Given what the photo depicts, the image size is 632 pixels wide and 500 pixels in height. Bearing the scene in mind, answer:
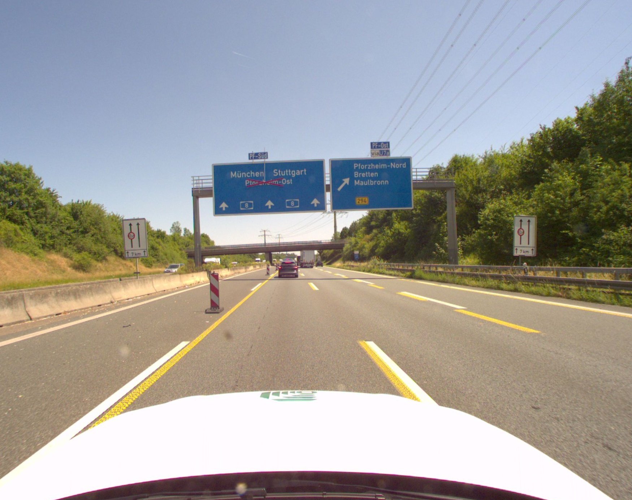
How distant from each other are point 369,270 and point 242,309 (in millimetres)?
36125

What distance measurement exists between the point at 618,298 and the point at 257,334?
40.7 ft

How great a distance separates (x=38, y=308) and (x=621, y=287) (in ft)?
60.5

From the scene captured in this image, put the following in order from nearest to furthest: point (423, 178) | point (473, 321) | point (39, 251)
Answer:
point (473, 321) → point (423, 178) → point (39, 251)

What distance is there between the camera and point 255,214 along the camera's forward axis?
28510mm

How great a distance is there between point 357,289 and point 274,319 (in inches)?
410

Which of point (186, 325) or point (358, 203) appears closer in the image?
point (186, 325)

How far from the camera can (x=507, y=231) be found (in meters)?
26.4

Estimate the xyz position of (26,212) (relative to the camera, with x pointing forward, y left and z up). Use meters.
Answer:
(45.20, 40.34, 5.22)

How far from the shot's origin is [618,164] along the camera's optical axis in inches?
860

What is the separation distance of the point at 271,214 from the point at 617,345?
24.3 metres

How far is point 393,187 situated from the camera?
29.4m

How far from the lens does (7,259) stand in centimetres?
3769

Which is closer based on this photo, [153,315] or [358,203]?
[153,315]

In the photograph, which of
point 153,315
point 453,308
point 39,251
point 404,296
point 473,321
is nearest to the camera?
point 473,321

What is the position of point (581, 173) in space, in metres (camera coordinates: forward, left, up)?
(24.58, -16.99, 4.87)

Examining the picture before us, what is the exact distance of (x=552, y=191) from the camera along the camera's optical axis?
21719mm

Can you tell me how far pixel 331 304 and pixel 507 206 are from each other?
19.1 meters

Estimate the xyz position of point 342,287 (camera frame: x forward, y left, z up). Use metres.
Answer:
(19.59, -1.37, -2.09)

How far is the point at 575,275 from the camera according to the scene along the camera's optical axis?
664 inches

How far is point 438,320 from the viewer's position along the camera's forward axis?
9042mm

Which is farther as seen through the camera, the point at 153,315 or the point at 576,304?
the point at 576,304

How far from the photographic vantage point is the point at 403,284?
2212 cm
